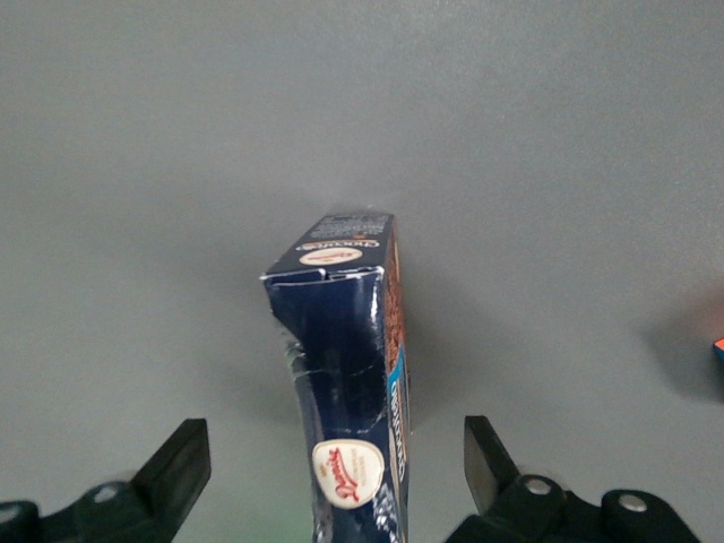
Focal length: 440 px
**Based on the wrist camera, what up or down move of the end effector aligns it with the cookie box @ <351, 384>? [millimetres] Format: JSON Use signs: + is up.**
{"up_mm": 30}

**What's the lateral misalignment of the cookie box @ <351, 384> relative to the jaws? [millimetres] Format: JSON Use signs: + is right.**
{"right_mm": 8}

